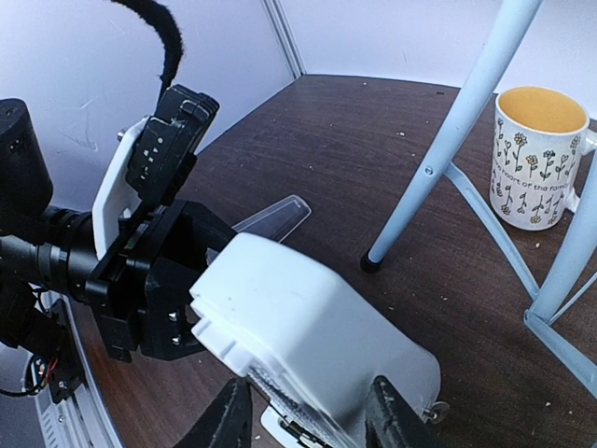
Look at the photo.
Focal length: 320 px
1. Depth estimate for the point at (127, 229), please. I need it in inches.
6.2
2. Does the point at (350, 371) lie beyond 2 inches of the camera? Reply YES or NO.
YES
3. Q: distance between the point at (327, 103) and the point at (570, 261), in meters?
0.517
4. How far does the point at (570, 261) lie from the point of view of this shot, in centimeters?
12.8
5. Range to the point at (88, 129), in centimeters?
47.5
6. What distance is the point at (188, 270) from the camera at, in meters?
0.151
